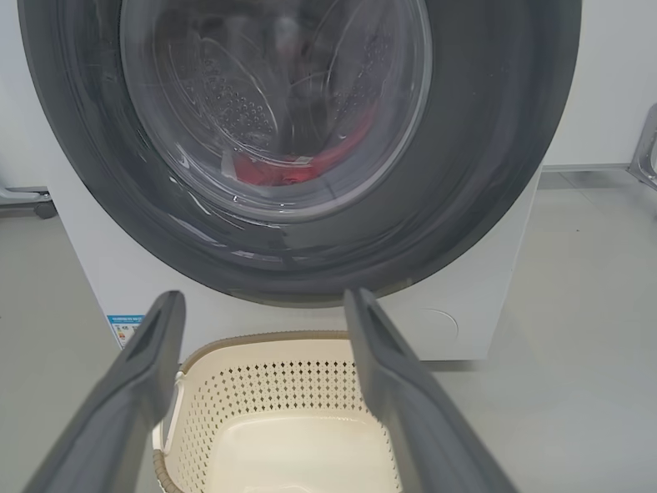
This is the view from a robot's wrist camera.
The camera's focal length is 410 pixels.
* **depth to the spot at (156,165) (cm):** 43.8
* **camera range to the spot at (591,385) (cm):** 66.0
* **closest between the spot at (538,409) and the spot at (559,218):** spot at (538,409)
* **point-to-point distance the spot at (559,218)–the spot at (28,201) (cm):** 148.6
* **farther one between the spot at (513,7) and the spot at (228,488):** spot at (228,488)
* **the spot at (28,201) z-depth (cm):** 113.5
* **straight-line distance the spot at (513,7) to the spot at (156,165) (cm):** 36.5
